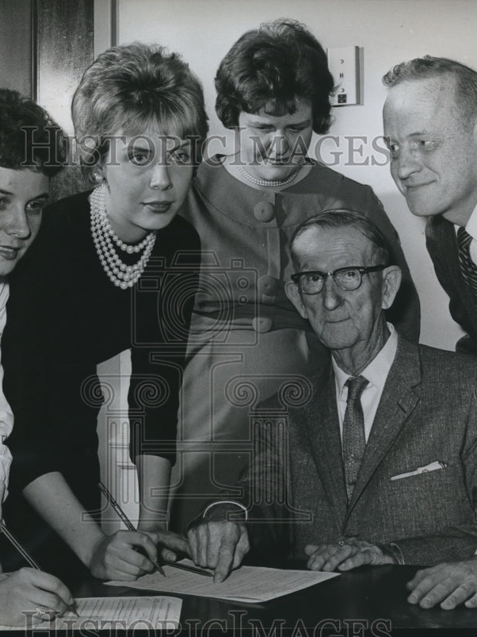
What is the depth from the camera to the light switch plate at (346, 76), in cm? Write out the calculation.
Edge pixels: (344, 47), (349, 106)
True size across the line of sight ≈ 16.7 cm
Apparent size = sqrt((349 - 344)^2 + (106 - 47)^2) = 59 px
Focal length ≈ 870 px
Depth = focal length * true size / apparent size = 870 * 16.7 / 59 = 246.3 cm
